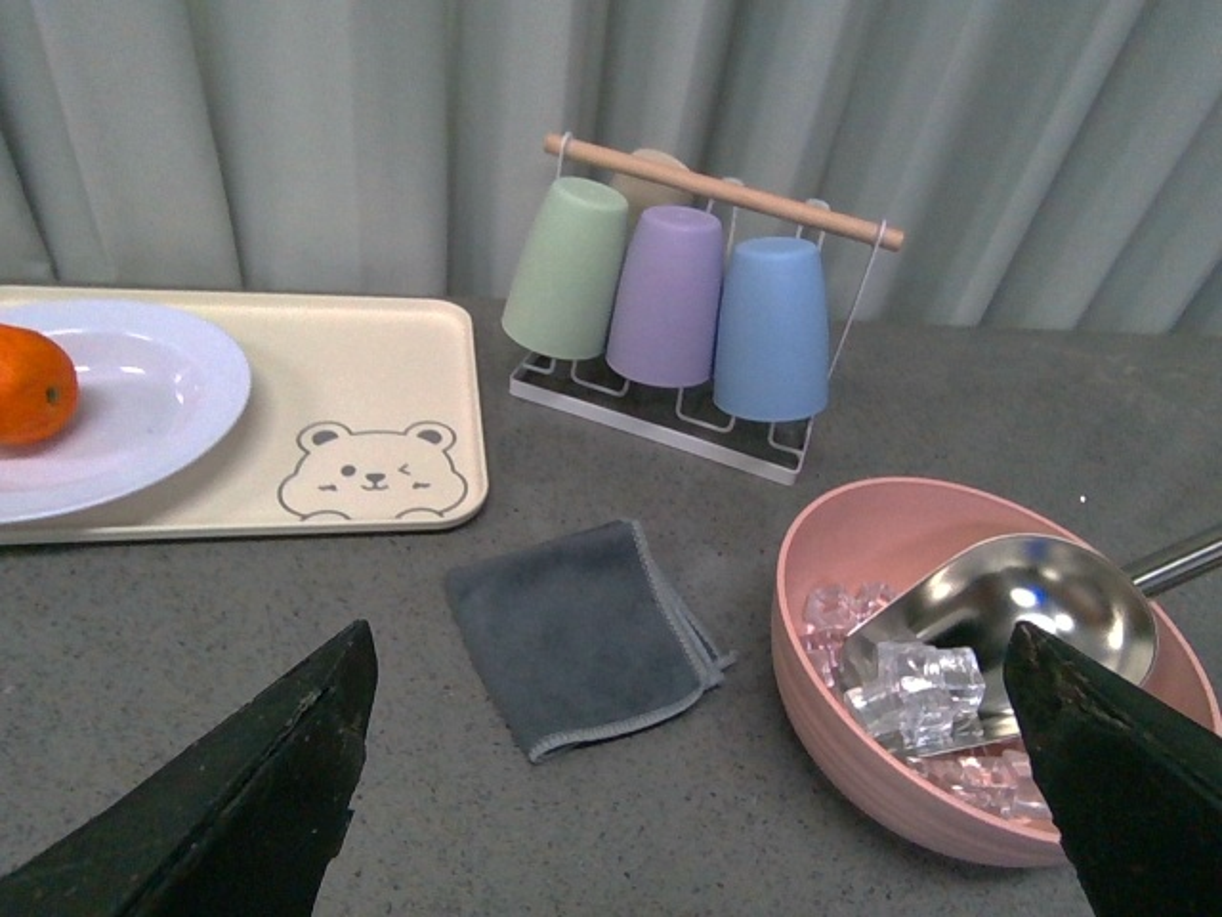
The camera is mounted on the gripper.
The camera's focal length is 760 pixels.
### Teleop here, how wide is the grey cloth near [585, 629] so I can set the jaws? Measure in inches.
4.9

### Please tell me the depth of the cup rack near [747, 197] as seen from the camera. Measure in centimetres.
51.9

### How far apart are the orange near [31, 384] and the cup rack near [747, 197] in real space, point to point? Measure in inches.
18.1

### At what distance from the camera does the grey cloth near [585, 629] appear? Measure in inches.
16.5

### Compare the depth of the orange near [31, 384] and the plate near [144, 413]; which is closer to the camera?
orange

